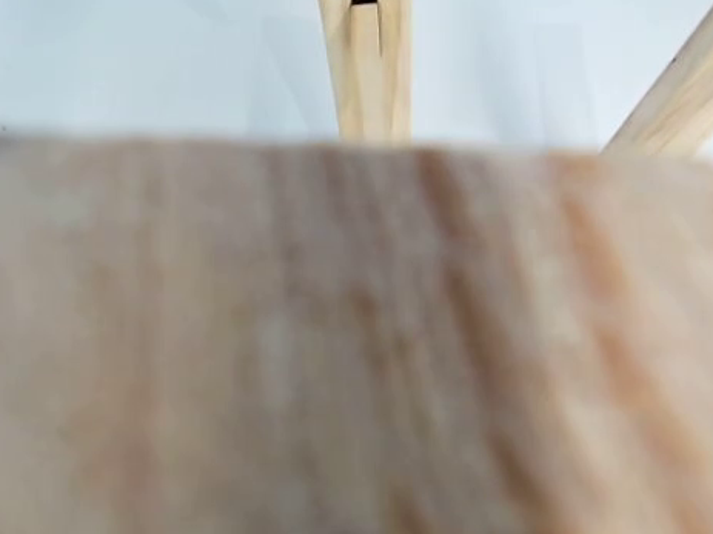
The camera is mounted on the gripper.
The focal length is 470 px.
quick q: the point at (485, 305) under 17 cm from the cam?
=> yes
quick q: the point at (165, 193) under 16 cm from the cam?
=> yes
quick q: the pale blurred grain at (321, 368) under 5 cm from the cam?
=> no
